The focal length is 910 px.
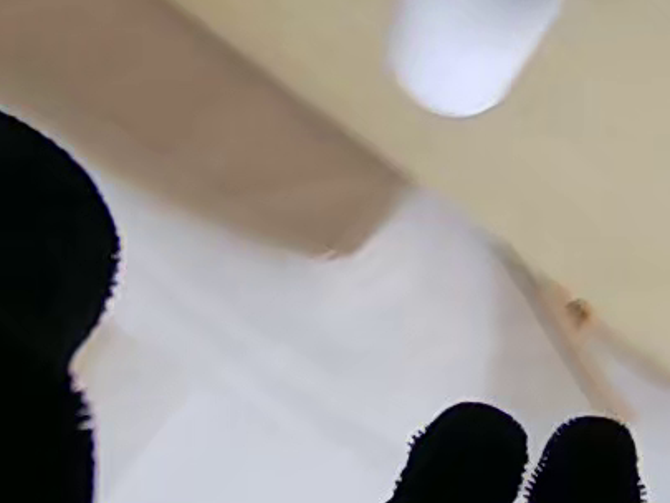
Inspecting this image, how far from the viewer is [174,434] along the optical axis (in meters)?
0.531

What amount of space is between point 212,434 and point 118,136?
0.181 m

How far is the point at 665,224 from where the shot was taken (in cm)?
30.1

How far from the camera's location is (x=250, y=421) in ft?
1.780

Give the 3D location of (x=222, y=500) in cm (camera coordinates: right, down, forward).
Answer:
(-6.3, 14.5, 53.3)

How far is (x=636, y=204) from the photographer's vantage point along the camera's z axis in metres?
0.303

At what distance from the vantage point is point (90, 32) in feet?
1.774

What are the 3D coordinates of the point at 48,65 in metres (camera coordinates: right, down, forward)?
(-0.160, -0.106, 0.531)

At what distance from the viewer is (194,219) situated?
545mm

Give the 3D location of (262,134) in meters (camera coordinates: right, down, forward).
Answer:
(-0.042, -0.072, 0.562)

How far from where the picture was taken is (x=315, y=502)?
546 millimetres

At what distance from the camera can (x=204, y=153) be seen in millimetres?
551

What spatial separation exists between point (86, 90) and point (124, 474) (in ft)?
0.721

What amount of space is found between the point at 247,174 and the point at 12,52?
0.146m

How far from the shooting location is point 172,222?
0.541 meters
